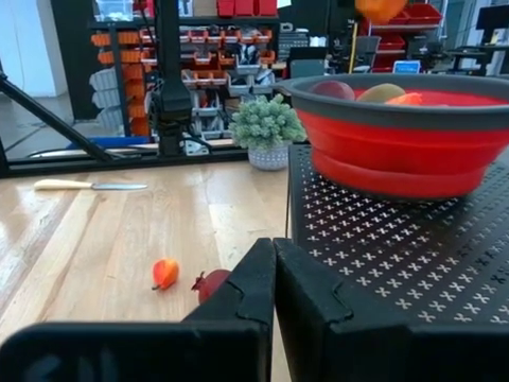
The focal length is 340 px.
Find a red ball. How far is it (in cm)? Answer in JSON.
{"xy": [335, 89], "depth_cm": 28.4}
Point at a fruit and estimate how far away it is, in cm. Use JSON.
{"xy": [165, 266], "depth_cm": 38.8}
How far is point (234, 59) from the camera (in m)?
2.244
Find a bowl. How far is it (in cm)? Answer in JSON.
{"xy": [399, 152], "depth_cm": 23.1}
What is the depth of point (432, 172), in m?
0.237
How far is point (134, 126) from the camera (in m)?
2.813
